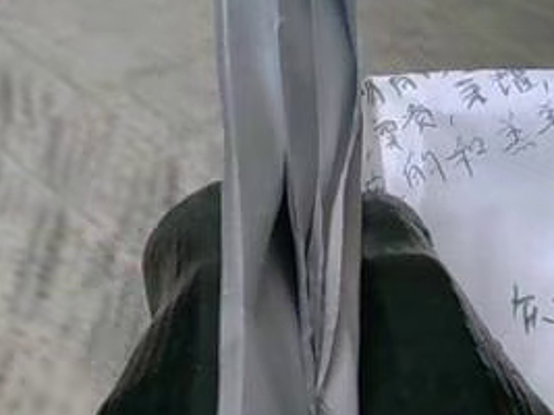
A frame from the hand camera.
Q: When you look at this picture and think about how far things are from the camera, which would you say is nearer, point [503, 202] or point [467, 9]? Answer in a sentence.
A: Measured from the camera, the closer of point [503, 202] and point [467, 9] is point [503, 202].
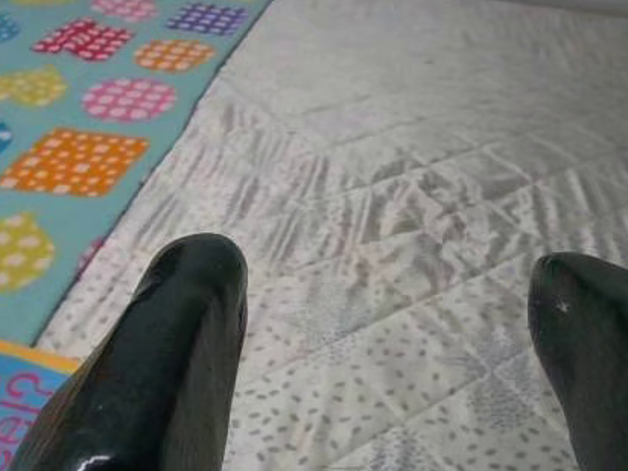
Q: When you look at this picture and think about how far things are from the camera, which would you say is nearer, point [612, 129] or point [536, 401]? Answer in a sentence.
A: Measured from the camera, the closer of point [612, 129] and point [536, 401] is point [536, 401].
